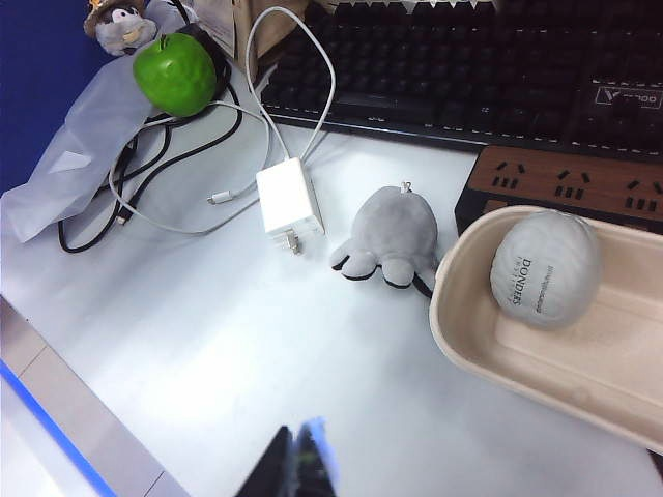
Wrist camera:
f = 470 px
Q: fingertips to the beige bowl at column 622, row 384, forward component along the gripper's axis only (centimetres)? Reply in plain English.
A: Moving straight along its axis, the tool tip reaches the level of the beige bowl at column 622, row 384 after 13.7 centimeters.
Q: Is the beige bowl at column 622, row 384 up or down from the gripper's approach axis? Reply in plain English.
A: In gripper coordinates, the vertical direction toward the beige bowl at column 622, row 384 is down.
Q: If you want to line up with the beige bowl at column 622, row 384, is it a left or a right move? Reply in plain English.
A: With respect to the fingers, the beige bowl at column 622, row 384 is located on the right.
